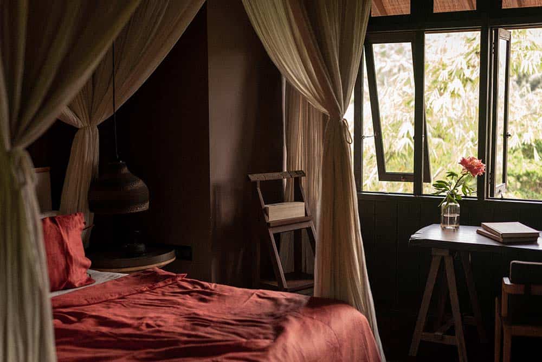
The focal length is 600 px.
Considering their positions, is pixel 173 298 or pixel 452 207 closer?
pixel 173 298

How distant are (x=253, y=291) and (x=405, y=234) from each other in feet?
5.40

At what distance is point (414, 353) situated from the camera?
3744mm

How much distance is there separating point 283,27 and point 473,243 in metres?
1.64

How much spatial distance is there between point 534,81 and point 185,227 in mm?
2587

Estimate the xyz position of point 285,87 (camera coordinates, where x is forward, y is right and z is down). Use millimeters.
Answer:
(4688, 116, -727)

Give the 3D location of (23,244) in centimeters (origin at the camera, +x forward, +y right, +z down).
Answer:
(165, -68, 17)

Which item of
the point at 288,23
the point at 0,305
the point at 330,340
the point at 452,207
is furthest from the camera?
the point at 452,207

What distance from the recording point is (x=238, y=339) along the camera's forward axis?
2494 mm

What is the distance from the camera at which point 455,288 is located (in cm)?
369

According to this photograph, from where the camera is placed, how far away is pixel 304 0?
308cm

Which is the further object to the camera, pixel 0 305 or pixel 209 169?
pixel 209 169

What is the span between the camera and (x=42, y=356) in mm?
1663

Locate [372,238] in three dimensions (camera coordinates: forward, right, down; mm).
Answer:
(4562, 767, 436)

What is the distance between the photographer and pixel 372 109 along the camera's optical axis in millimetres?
4559

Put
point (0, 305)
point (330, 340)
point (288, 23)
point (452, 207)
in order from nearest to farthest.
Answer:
point (0, 305), point (330, 340), point (288, 23), point (452, 207)

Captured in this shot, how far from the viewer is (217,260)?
4.09 meters

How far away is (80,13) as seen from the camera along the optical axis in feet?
6.21

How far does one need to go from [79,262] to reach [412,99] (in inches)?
103

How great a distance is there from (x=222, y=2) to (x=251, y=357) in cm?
259

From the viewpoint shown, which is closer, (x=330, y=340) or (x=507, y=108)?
(x=330, y=340)

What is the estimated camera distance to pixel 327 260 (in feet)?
10.3

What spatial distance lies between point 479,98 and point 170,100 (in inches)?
84.3
